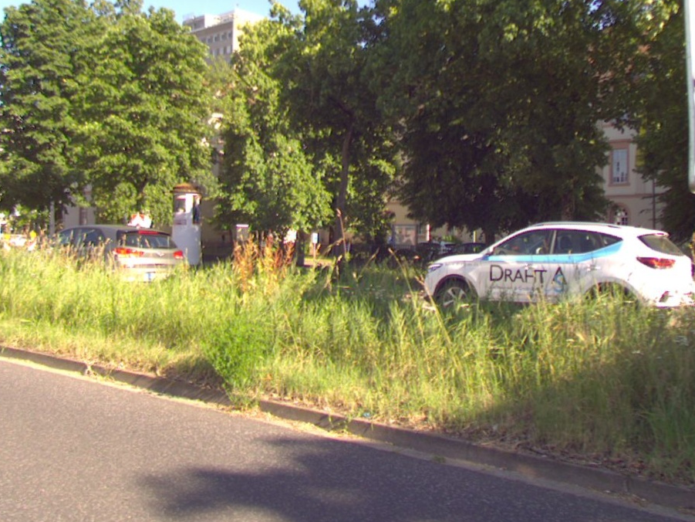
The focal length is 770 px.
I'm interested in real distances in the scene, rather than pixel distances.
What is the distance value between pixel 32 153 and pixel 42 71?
559 cm

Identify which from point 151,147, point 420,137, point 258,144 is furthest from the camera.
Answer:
point 258,144

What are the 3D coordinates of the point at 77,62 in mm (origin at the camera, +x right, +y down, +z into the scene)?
(-16736, -11891, 46197)

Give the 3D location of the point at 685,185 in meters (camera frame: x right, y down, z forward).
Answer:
(16.17, -3.55, 37.64)

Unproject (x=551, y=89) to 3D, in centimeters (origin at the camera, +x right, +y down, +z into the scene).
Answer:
(633, -520, 2403)

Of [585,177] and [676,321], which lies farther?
[585,177]

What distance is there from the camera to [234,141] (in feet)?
191

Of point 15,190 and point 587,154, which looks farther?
point 15,190

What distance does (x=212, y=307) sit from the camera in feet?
25.2

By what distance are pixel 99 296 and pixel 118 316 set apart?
564 millimetres

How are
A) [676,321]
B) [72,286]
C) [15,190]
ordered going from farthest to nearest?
[15,190]
[72,286]
[676,321]

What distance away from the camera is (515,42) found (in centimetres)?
1873

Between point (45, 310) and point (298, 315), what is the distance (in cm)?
358

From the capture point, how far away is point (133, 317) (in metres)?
8.15

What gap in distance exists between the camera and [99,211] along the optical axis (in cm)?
5390

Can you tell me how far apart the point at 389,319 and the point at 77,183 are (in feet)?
138

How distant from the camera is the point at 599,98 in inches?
875

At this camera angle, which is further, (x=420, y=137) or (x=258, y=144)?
(x=258, y=144)

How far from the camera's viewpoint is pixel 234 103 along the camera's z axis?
194 feet

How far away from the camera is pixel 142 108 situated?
36.7m

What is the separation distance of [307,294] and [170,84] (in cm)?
3152

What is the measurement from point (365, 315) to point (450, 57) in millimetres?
16464

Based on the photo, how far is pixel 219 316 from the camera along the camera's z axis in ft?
24.0
